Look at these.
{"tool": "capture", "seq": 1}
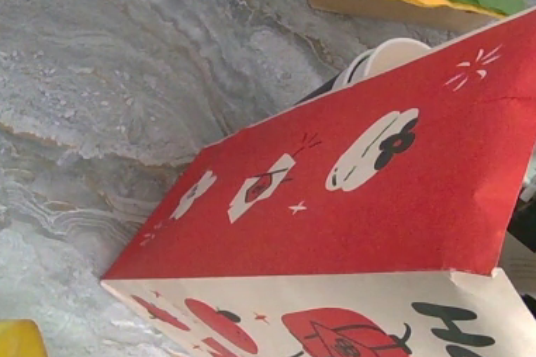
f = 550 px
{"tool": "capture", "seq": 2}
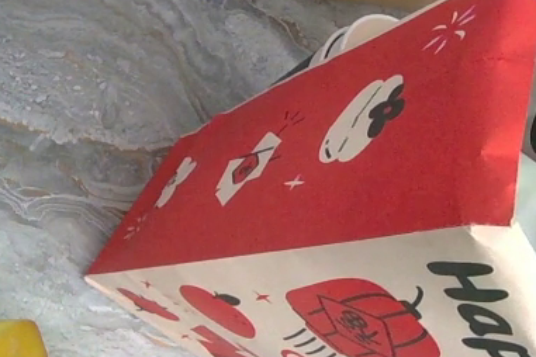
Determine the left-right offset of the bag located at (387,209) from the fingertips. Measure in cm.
About 1.8 cm right, I think.

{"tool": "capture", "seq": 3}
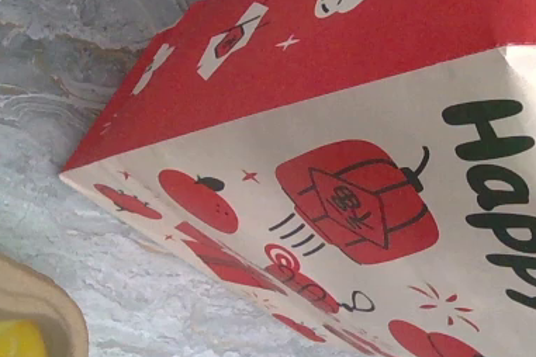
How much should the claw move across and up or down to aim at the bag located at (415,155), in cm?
You'd go 2.2 cm right and 1.6 cm up.

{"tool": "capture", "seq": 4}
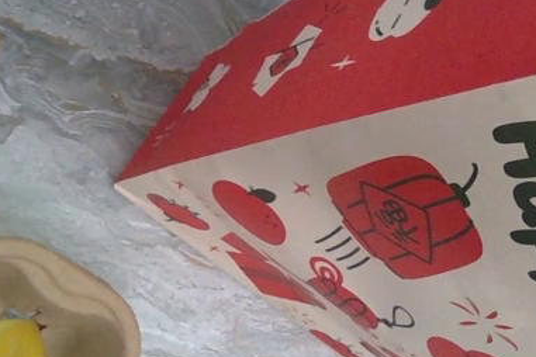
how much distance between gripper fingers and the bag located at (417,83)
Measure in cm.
That's about 7.2 cm.

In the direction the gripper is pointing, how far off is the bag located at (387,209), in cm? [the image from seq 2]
Approximately 4.8 cm.

